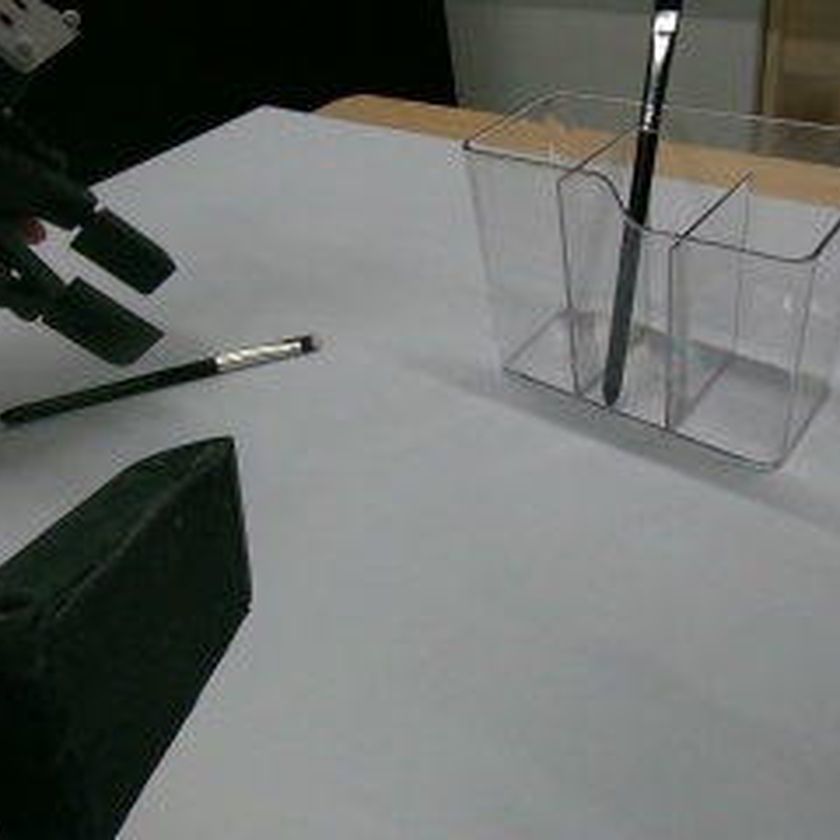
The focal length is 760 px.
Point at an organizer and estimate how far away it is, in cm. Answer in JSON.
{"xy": [747, 257], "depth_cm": 22.3}
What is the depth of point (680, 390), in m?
0.27
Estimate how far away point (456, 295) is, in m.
0.39
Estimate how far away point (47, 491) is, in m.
0.31
